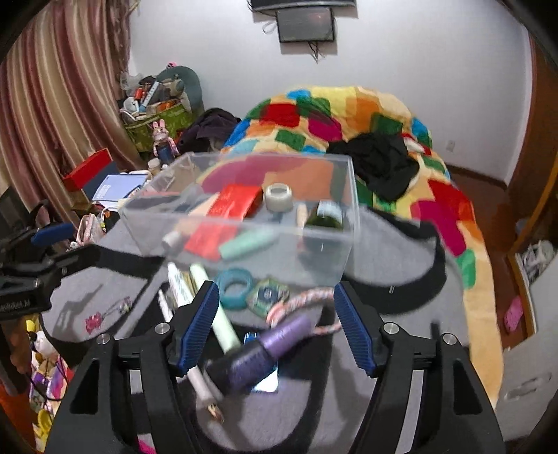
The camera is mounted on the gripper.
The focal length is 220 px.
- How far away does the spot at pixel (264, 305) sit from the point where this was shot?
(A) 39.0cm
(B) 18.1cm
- (B)
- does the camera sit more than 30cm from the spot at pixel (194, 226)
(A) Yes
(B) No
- (B)
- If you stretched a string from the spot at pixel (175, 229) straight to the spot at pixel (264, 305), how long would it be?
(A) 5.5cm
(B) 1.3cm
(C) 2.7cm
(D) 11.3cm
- (D)
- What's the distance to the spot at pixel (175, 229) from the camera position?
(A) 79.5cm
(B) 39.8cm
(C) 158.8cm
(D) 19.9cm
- (D)
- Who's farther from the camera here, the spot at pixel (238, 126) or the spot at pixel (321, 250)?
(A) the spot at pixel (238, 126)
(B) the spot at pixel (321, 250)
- (A)
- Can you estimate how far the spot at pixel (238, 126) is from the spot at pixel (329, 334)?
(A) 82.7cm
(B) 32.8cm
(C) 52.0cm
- (A)
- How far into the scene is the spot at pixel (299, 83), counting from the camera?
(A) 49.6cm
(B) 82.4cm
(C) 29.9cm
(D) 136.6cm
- (D)
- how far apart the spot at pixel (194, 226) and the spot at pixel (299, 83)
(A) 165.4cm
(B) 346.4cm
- (A)
